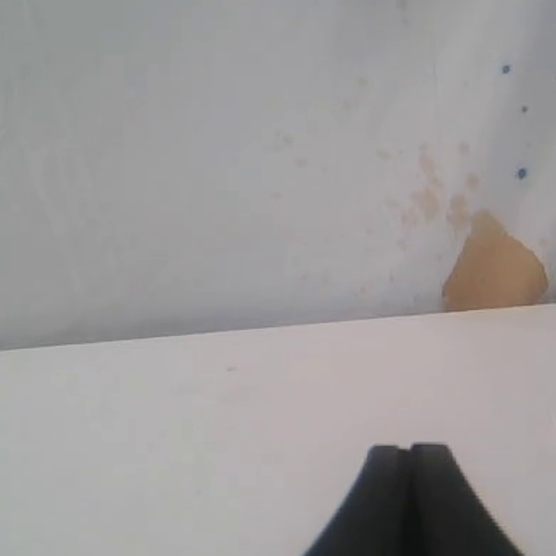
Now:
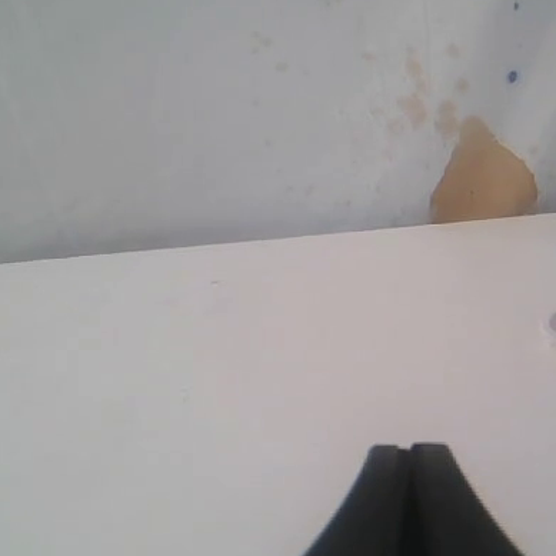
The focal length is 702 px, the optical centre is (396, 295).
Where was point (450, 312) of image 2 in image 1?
[463, 402]
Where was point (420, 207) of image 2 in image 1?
[433, 295]
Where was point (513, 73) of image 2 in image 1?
[522, 170]
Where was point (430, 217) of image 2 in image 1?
[443, 305]
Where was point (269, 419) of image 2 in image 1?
[281, 511]
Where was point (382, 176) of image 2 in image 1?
[395, 265]
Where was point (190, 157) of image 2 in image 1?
[211, 246]
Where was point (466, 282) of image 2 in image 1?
[478, 371]
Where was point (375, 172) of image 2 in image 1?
[388, 261]
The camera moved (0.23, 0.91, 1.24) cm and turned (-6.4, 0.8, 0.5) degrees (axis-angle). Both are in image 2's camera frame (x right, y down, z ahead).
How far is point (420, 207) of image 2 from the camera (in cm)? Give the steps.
Same point in image 1: (433, 295)
Lens distortion: small
With the camera's turn undone = (433, 295) rotated by (6.4, -0.8, -0.5) degrees = (423, 216)
Disparity in y = 216 − 207 = 9 px, too small to triangulate
Estimated depth ≈ 78.5 cm
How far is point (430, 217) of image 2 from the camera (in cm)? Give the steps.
Same point in image 1: (443, 305)
Lens distortion: small
With the camera's turn undone = (443, 305) rotated by (6.4, -0.8, -0.5) degrees = (433, 226)
Disparity in y = 226 − 217 = 9 px, too small to triangulate
Estimated depth ≈ 79.1 cm
